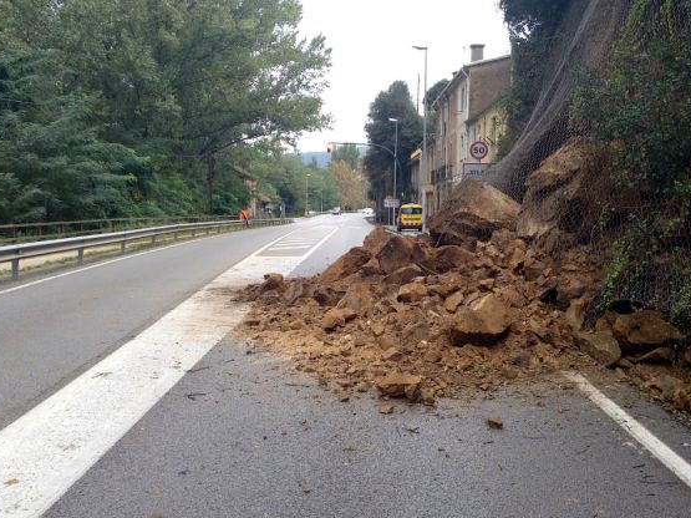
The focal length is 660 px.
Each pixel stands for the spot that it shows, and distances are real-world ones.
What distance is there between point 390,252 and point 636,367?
481 cm

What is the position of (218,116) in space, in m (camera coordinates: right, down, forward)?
(-7.99, -9.01, 42.31)

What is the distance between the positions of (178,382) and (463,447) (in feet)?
8.94

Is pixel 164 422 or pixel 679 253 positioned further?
pixel 679 253

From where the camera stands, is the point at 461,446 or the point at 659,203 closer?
the point at 461,446

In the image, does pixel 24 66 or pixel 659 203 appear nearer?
pixel 659 203

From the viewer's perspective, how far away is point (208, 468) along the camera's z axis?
157 inches

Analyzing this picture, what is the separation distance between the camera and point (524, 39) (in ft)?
57.1

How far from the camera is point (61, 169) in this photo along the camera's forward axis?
84.8 feet

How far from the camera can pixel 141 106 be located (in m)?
36.6

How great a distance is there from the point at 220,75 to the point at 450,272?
3432 cm

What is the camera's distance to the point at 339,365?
242 inches

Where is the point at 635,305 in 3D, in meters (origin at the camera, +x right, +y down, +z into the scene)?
(2.93, 0.47, 6.48)

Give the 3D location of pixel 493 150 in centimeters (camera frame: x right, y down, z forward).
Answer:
(661, -486, 2900)

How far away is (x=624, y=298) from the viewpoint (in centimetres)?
632

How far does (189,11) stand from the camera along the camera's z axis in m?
38.0

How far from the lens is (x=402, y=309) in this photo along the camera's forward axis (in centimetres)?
755

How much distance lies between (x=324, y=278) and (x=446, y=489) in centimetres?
712

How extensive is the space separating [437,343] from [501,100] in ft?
45.2

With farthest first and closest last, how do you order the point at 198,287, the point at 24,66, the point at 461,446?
the point at 24,66 → the point at 198,287 → the point at 461,446

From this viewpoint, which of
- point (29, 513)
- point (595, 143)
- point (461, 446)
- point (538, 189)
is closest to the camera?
point (29, 513)

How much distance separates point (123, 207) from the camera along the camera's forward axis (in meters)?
31.9

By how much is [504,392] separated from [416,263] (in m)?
4.26
